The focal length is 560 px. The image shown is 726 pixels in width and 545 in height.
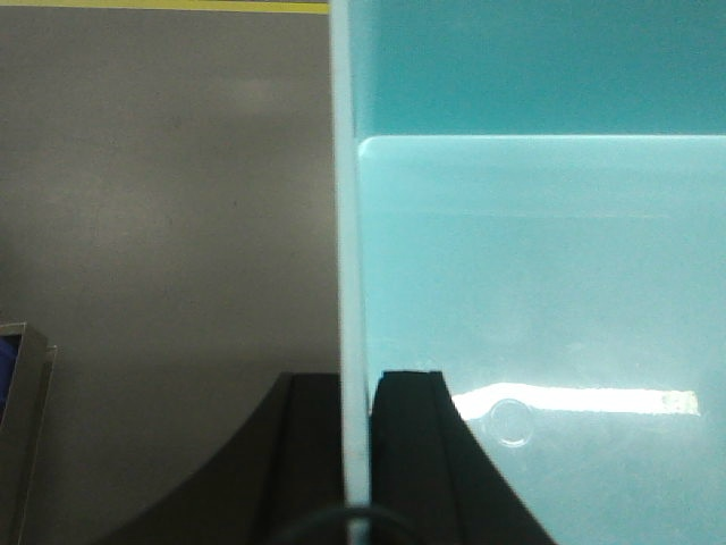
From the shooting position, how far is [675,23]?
179 millimetres

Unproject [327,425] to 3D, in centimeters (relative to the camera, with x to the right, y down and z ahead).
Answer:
(-0.3, 2.9, 9.0)

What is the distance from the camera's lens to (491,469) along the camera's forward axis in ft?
0.265

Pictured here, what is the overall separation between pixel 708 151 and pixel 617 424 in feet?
0.564

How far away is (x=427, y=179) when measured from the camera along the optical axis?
0.271 m

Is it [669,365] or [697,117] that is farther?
[697,117]

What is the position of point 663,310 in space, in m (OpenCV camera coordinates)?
(0.123, 0.025, 0.222)

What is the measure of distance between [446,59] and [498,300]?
0.298ft

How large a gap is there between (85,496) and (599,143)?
1166 millimetres

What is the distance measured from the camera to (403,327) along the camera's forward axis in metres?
0.206

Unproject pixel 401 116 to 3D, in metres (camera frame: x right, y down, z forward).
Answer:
(0.024, -0.060, 0.257)

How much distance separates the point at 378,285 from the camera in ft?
0.729

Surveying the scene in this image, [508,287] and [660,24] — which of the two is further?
[508,287]

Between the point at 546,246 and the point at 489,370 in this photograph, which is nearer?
the point at 489,370

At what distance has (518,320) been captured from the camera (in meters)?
0.210

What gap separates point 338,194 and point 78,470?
1233 millimetres

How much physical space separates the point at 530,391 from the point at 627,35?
0.399 ft

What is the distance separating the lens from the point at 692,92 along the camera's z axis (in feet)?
0.721

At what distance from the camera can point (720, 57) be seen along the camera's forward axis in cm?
19.1

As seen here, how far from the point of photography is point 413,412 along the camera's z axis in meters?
0.093

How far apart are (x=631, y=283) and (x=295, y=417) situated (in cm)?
18.5
